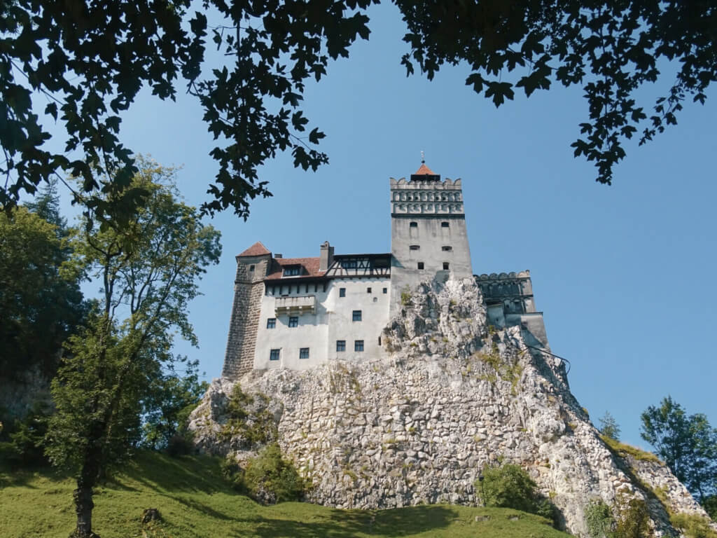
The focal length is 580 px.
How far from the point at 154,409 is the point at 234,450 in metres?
9.24

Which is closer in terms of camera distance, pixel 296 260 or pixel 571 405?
pixel 571 405

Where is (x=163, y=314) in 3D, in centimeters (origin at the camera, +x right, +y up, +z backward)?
(-895, -207, -2658)

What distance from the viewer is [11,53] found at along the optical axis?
617cm

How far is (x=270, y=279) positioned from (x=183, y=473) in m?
18.5

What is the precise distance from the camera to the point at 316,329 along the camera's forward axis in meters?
43.4

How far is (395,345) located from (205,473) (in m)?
15.6

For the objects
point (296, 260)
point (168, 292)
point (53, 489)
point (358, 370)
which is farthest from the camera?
point (296, 260)

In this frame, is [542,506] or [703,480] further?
[703,480]

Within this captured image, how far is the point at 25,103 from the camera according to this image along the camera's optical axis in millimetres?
6180

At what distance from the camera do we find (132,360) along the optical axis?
2250 cm

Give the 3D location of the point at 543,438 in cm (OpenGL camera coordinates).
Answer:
(1115, -1022, -3488)

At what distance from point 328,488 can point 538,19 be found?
29.9 metres

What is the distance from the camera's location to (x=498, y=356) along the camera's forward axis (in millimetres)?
40469

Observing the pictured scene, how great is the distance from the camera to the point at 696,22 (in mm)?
7168

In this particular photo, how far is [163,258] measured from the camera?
2711cm

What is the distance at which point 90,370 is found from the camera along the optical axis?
21.5m

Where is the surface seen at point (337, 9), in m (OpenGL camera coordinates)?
(-0.25, 3.02, -6.74)

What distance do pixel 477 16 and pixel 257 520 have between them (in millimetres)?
24974

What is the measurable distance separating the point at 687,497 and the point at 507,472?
11808 millimetres

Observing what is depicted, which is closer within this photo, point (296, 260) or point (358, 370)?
point (358, 370)

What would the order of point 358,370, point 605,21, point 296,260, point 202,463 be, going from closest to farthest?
1. point 605,21
2. point 202,463
3. point 358,370
4. point 296,260

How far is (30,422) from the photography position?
26.3m
